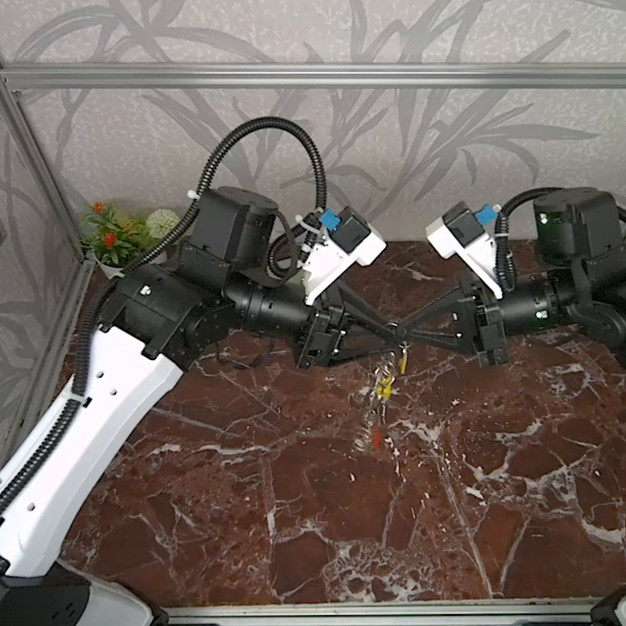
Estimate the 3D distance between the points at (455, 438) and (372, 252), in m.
0.531
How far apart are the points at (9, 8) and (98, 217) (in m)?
0.343
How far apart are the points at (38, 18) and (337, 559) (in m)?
0.939
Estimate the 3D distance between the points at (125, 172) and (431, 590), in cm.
90.4
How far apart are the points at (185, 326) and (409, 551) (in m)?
0.570
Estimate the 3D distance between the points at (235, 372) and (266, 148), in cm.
42.2
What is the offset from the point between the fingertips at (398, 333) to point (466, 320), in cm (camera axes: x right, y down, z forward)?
6.4, -1.4, -2.6
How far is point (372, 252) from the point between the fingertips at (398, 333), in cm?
10.4
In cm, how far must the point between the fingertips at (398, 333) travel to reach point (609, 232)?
21.5
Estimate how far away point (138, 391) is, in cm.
44.1
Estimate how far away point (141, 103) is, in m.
1.022
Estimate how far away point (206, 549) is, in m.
0.841
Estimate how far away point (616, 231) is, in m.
0.509
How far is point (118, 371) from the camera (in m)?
0.439
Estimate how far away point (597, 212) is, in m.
0.495
